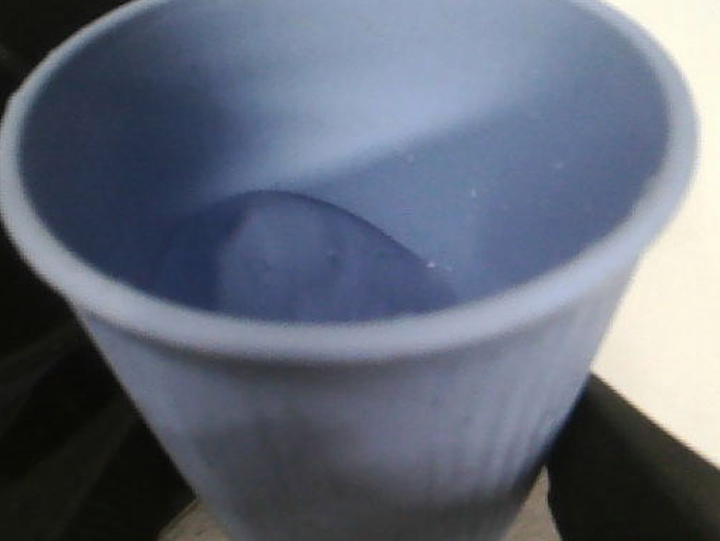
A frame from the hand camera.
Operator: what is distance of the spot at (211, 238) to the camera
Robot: 5.0in, roughly.
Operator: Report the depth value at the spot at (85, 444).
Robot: 3.6in from the camera.
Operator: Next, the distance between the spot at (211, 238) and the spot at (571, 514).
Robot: The distance is about 3.1in.
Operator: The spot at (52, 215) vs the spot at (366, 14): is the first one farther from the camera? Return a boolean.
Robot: False
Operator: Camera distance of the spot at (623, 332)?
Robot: That's 15.2in.
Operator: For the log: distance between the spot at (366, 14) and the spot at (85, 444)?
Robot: The distance is about 3.2in.
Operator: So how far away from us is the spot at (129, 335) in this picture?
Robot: 2.6in.
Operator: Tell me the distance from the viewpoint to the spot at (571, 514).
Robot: The spot at (571, 514) sits about 2.9in away.
